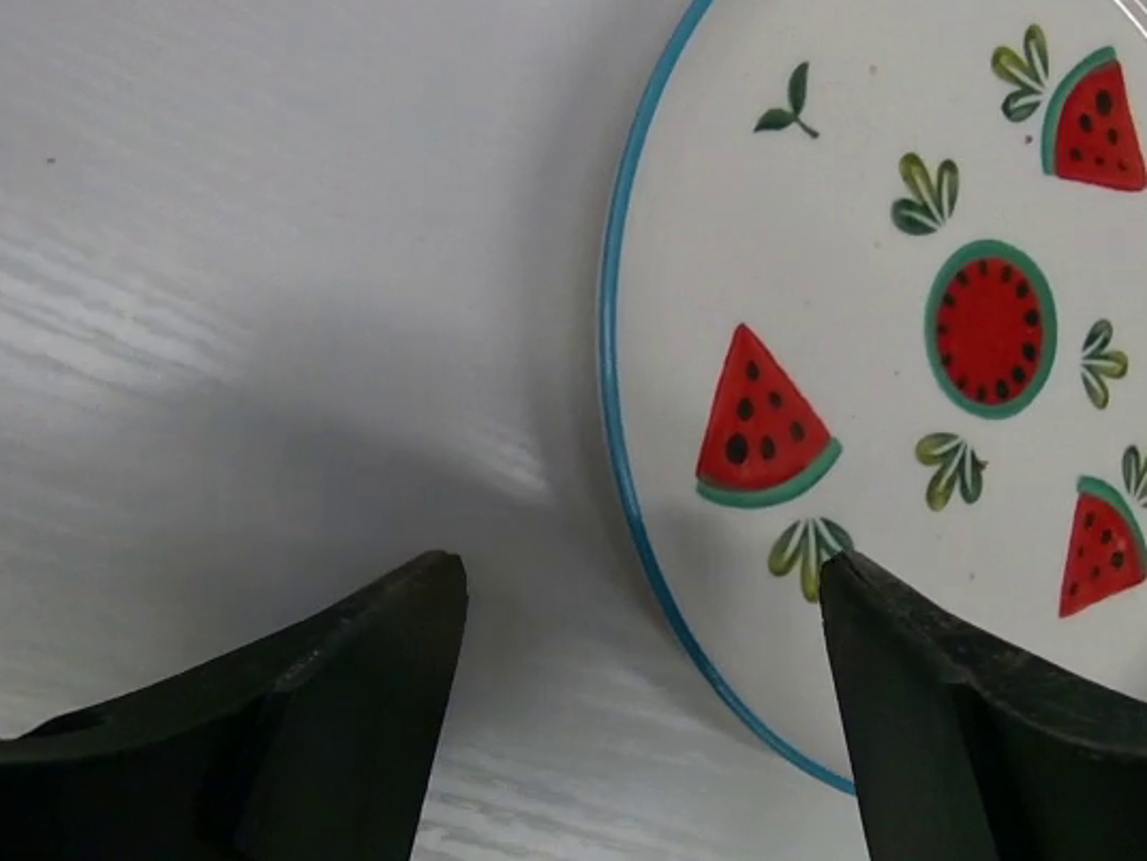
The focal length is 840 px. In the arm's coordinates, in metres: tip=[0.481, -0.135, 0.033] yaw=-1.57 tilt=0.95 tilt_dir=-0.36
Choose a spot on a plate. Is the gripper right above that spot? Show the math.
Plate: pixel (955, 300)
Going straight down, the gripper lands at: (606, 561)
Error right in the picture ≈ 0.081 m
Error up in the picture ≈ 0.055 m
Picture right, in the arm's axes = (cos(yaw), sin(yaw)) = (cos(-1.57), sin(-1.57)) = (0.001, -1.000)
Picture up, in the arm's axes = (-sin(yaw), cos(yaw)) = (1.000, 0.001)
Move = error right × picture right + error up × picture up = 0.081 × (0.001, -1.000) + 0.055 × (1.000, 0.001) = (0.055, -0.081) m
Target = tip + move = (0.481, -0.135) + (0.055, -0.081) = (0.536, -0.216) m
Distance to move = √(0.055² + (-0.081)²) = 0.098 m
Lined up (within 0.02 m)? 0.098 ≥ 0.02, so no
